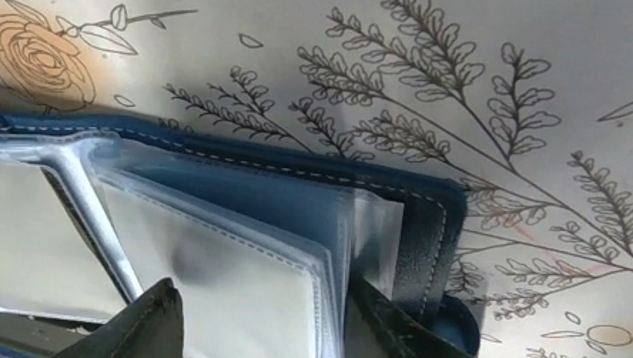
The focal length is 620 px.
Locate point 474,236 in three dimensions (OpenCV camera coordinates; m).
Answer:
(0.032, 0.012, 0.129)

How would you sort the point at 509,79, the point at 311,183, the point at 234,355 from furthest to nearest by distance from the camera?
the point at 234,355
the point at 311,183
the point at 509,79

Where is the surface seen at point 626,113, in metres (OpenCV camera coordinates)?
(0.046, -0.010, 0.096)

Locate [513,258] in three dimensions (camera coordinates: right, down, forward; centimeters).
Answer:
(4.0, 1.7, 13.0)

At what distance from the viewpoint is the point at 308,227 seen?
0.124 metres

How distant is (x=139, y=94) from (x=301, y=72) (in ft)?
0.125

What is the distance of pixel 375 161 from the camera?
0.120 metres

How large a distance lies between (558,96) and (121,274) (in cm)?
12.3

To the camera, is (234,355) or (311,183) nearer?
(311,183)

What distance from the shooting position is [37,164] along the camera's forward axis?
136 mm

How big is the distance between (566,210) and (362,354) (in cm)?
4.5

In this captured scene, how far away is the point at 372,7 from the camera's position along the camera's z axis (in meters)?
0.095

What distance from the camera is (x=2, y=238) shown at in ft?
0.544

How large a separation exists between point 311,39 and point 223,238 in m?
0.047

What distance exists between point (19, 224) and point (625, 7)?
0.144 m

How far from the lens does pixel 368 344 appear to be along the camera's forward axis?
0.358 feet

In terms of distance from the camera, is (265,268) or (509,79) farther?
(265,268)

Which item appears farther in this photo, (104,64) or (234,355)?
(234,355)

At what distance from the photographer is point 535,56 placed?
9.3 centimetres

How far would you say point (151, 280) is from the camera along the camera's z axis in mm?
161

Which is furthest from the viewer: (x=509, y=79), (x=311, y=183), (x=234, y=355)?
(x=234, y=355)

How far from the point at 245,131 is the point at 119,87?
0.028 metres

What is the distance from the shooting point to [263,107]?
4.65 inches
